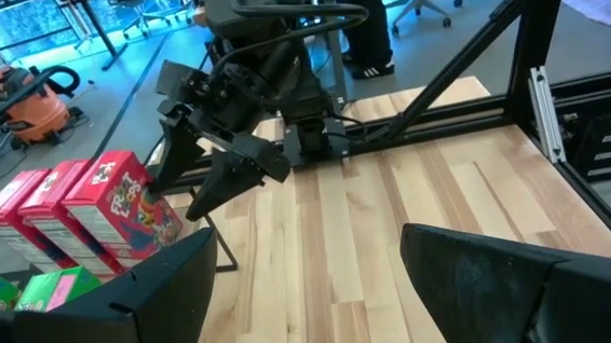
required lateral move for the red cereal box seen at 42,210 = left
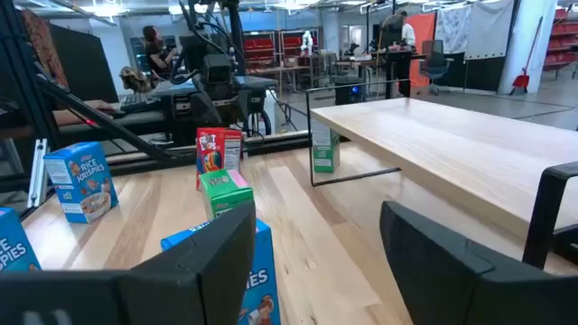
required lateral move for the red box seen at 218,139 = left
